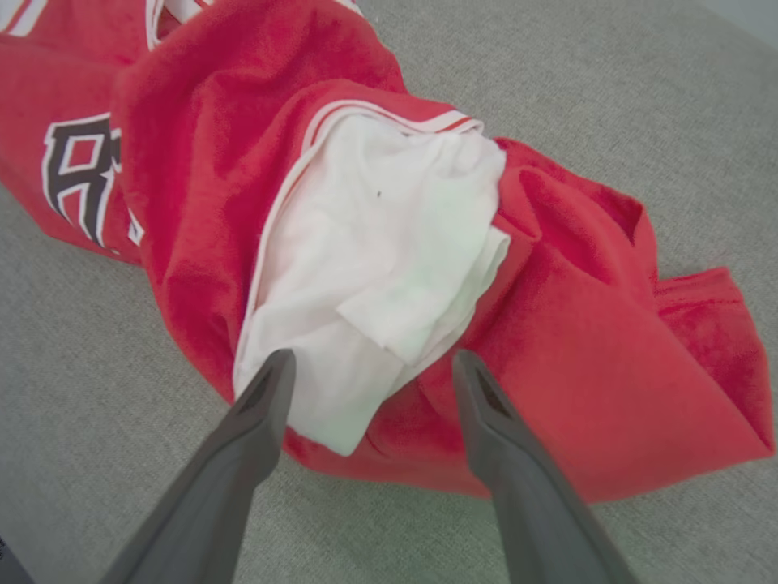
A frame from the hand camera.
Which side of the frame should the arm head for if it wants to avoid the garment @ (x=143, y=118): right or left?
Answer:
right
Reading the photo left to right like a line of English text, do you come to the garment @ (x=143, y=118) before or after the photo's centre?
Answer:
before
